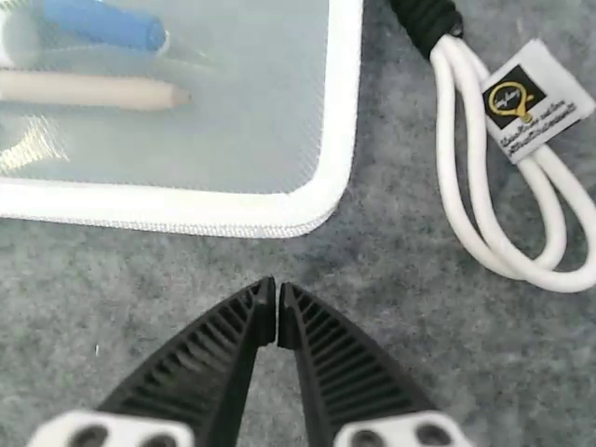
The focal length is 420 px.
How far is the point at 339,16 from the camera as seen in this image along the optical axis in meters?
0.138

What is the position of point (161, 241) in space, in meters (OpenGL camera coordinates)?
(-0.052, -0.006, -0.150)

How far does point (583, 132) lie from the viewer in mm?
147

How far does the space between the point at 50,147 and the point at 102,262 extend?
49mm

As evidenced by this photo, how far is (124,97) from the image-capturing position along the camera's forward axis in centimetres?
16.0

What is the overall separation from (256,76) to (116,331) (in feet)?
0.343

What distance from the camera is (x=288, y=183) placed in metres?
0.151

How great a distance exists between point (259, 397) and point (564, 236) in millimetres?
112

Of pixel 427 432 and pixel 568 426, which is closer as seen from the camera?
pixel 427 432

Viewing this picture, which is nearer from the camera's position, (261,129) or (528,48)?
(528,48)

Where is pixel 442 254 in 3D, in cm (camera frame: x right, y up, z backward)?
(4.6, -1.0, -14.3)

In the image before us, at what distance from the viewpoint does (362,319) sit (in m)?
0.141

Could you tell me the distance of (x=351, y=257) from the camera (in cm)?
14.5

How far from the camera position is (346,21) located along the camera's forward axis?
0.137 m

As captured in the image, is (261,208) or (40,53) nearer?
(261,208)

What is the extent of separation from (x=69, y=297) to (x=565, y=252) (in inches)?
6.71

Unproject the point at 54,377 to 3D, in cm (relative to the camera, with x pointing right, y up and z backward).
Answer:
(-8.6, -5.2, -14.3)

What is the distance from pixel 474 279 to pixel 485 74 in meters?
0.070

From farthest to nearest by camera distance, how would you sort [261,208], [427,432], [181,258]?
[181,258] > [261,208] > [427,432]

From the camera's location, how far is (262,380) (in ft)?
0.457

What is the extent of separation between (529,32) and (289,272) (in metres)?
0.124

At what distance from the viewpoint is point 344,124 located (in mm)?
131

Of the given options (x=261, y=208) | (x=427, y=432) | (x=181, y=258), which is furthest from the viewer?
(x=181, y=258)
